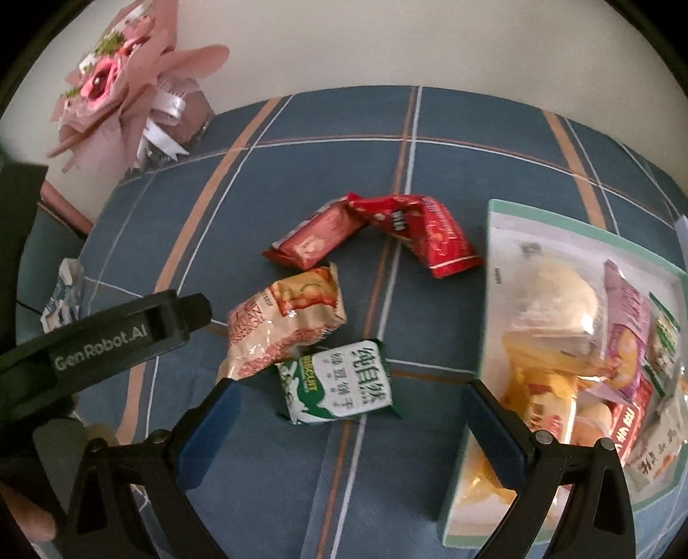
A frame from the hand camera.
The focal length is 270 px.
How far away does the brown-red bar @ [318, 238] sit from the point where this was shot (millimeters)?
approximately 171 mm
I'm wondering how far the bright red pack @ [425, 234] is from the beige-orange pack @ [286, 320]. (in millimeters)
approximately 97 mm
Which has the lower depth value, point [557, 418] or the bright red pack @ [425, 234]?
point [557, 418]
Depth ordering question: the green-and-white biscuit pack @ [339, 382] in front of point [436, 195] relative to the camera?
yes
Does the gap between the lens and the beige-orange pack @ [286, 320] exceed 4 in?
yes
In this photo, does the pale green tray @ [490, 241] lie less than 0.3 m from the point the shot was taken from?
yes
